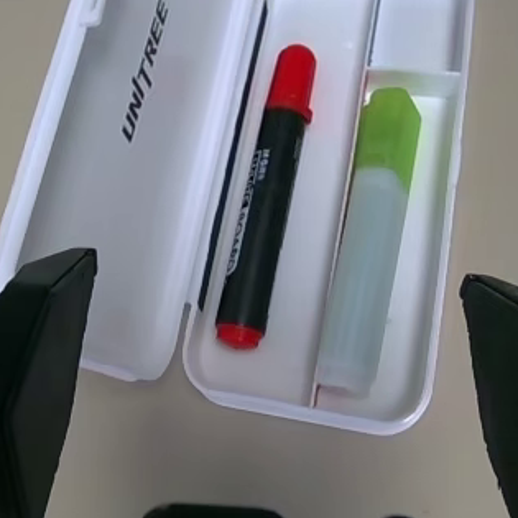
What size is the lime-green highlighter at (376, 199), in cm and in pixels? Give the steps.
Real size ≈ 11.5 cm
Edges: (343, 389), (397, 87)
Size in the image = √((397 − 343)² + (389 − 87)²) = 307 px
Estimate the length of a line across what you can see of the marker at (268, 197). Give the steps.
Real size ≈ 1.8 cm
Edges: (244, 192), (291, 202)
Size in the image = √((291 − 244)² + (202 − 192)²) = 48 px
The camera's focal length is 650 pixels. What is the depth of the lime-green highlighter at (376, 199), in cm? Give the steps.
Distance = focal length × real size ÷ size in the image = 650 × 11.5 ÷ 307 = 24.3 cm
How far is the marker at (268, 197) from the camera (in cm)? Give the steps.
Distance = focal length × real size ÷ size in the image = 650 × 1.8 ÷ 48 = 24.4 cm
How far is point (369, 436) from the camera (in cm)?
21.8
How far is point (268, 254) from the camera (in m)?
0.236
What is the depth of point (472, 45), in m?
0.258
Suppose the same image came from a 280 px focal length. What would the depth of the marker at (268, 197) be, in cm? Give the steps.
Distance = focal length × real size ÷ size in the image = 280 × 1.8 ÷ 48 = 10.5 cm
